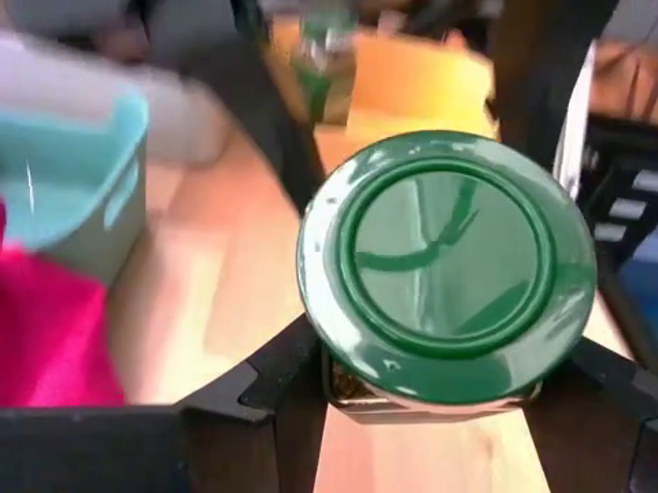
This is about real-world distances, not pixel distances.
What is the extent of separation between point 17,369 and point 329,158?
0.784 feet

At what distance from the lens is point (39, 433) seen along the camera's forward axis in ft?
0.124

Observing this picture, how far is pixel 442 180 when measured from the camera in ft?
0.229

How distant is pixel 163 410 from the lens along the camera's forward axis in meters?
0.041

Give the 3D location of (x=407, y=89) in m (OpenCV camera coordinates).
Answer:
(0.080, -0.157, 0.440)

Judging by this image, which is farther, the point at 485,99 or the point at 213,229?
the point at 485,99

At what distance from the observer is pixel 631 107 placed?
89.7 centimetres

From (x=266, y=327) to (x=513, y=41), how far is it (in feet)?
0.664

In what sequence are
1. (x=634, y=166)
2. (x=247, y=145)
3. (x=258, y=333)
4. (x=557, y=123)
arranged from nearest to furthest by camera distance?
(x=557, y=123) < (x=258, y=333) < (x=247, y=145) < (x=634, y=166)

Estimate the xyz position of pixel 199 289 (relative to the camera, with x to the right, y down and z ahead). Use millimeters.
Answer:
(-79, 27, 282)

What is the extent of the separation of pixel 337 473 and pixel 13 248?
0.558 ft

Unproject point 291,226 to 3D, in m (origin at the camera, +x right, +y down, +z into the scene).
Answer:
(-0.027, -0.015, 0.333)

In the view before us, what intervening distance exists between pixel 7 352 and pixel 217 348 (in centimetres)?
9.4

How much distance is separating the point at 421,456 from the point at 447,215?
19.6cm

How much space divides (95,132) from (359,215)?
282 mm

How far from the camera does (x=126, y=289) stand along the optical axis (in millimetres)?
274

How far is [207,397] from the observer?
64mm

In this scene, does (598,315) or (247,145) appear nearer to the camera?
(598,315)

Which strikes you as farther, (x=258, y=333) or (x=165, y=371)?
(x=258, y=333)

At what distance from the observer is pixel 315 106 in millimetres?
367

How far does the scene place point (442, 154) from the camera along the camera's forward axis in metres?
0.071

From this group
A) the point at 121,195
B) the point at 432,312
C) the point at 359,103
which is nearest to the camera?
the point at 432,312

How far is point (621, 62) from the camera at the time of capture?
2.884ft
